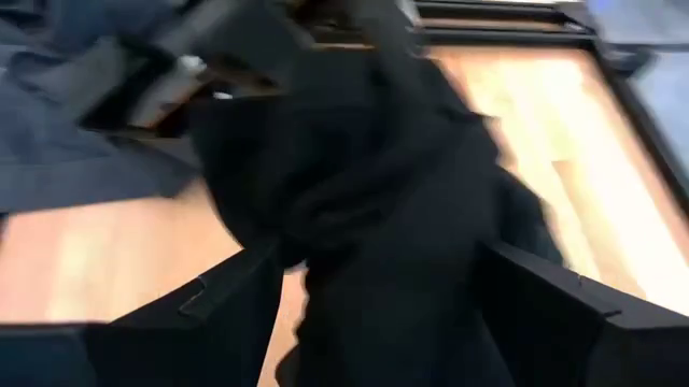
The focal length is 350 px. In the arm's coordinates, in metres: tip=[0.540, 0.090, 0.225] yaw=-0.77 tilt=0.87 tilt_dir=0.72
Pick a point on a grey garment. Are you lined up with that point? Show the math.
Grey garment: at (66, 167)
Going straight down, the gripper lands at: (377, 253)
Offset right in the image ≈ -0.242 m
Offset up in the image ≈ 0.133 m
Image right, in the arm's axes = (cos(yaw), sin(yaw)) = (cos(-0.77), sin(-0.77)) = (0.718, -0.696)
Image up, in the arm's axes = (-sin(yaw), cos(yaw)) = (0.696, 0.718)
Move = offset right * image right + offset up * image up = -0.242 * (0.718, -0.696) + 0.133 * (0.696, 0.718) = (-0.081, 0.264) m
New position = tip + move = (0.540, 0.090) + (-0.081, 0.264) = (0.459, 0.354) m
Length of the move = sqrt((-0.081)^2 + 0.264^2) = 0.276 m
Lined up (within 0.02 m)? 0.276 >= 0.02, so no
